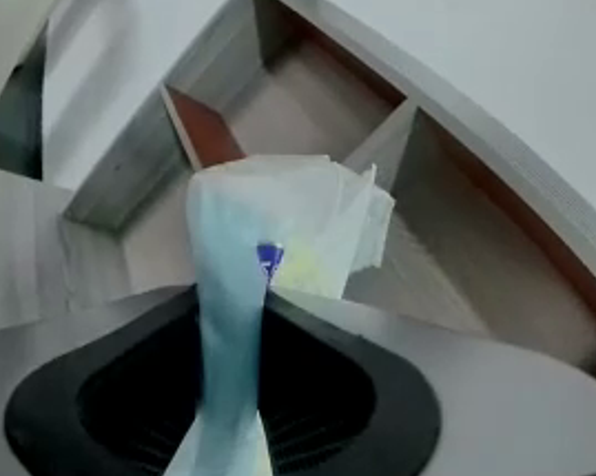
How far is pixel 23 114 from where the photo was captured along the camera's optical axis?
3.265ft

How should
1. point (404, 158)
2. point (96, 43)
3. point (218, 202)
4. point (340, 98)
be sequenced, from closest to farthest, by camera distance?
point (218, 202), point (404, 158), point (340, 98), point (96, 43)

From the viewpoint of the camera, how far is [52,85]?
1.00 meters

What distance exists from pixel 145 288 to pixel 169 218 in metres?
0.14

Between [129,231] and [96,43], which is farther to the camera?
[96,43]

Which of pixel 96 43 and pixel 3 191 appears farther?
pixel 96 43

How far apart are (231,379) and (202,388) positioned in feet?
0.04

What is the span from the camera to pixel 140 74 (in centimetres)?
68.4

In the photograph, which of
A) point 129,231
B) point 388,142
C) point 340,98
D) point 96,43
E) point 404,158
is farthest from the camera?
point 96,43

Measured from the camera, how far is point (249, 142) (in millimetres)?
502

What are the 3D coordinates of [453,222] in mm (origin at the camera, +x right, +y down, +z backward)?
(165, -10, -360)

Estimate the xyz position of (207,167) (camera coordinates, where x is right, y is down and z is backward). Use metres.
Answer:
(-0.105, -0.079, -0.376)

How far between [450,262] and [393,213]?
0.268ft

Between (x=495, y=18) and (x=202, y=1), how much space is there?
60.6 centimetres

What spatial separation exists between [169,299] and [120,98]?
81.9 centimetres

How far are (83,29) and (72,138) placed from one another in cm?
56.5

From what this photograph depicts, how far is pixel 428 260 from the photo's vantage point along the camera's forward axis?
1.219 feet

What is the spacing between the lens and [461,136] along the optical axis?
23.8cm

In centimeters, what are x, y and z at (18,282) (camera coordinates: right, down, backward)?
(-39.6, 9.6, -40.9)

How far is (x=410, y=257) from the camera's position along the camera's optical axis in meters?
0.38

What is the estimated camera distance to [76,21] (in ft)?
3.36

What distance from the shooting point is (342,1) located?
1.424ft

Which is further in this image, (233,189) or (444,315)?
(444,315)
